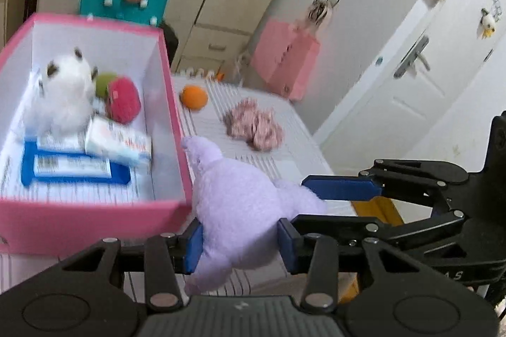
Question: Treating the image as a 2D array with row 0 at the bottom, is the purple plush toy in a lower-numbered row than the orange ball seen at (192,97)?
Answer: yes

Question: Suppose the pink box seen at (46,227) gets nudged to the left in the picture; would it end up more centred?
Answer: no

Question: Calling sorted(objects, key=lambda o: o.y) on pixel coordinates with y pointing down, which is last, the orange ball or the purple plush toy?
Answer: the purple plush toy

